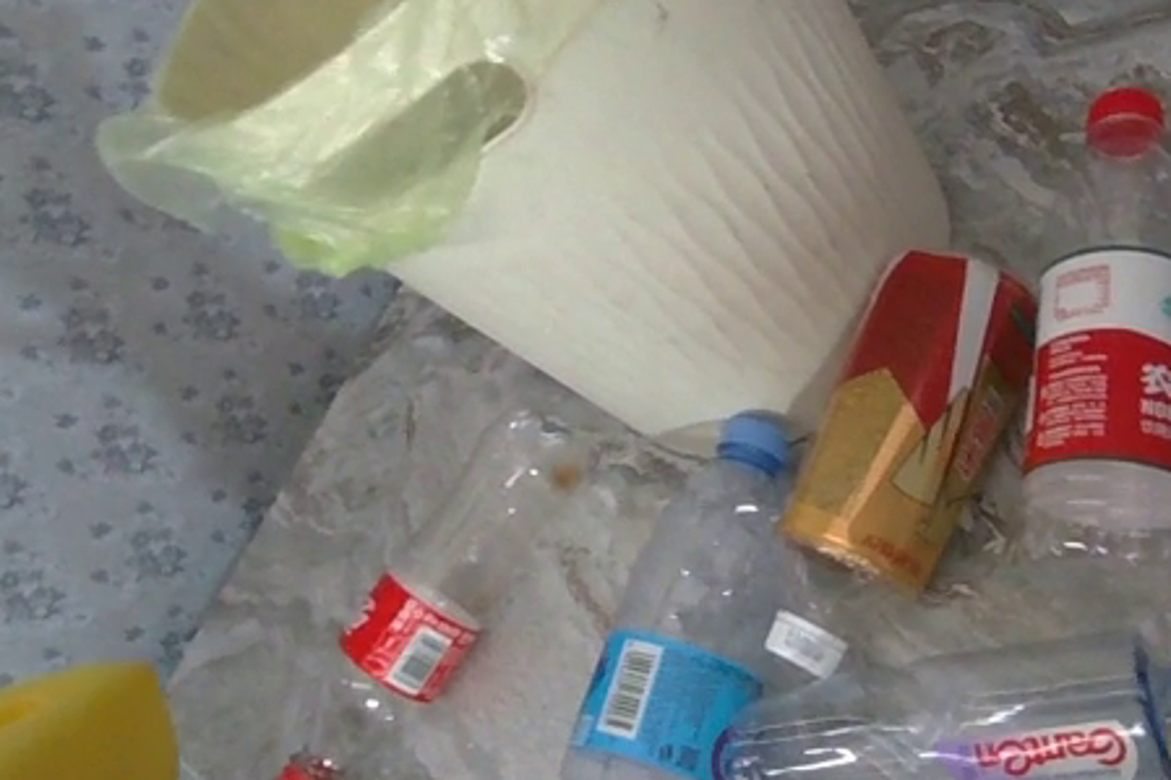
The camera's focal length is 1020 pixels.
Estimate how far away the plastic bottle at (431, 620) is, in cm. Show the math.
Real span ≈ 6.1 cm
Endpoints: (375, 581), (470, 647)
Apparent span = sqrt((470 - 375)^2 + (647 - 581)^2) = 116 px
Depth = focal length * real span / apparent span = 1020 * 6.1 / 116 = 53.6 cm
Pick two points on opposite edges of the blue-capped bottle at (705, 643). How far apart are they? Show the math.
Real span ≈ 6.8 cm
Endpoints: (616, 616), (773, 665)
Apparent span = sqrt((773 - 616)^2 + (665 - 616)^2) = 164 px
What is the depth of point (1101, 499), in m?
0.352
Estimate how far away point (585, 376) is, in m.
0.466
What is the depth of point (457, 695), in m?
0.556
